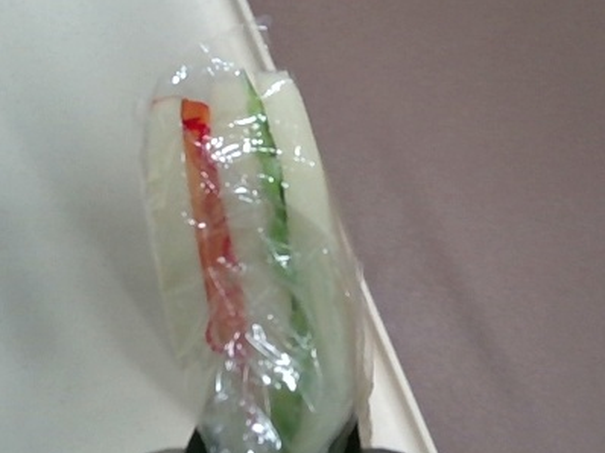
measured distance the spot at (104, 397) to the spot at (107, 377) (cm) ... 0.8
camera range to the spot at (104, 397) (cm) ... 23.9
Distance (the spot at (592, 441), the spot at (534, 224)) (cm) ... 9.8
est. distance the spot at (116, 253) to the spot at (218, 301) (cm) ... 12.7
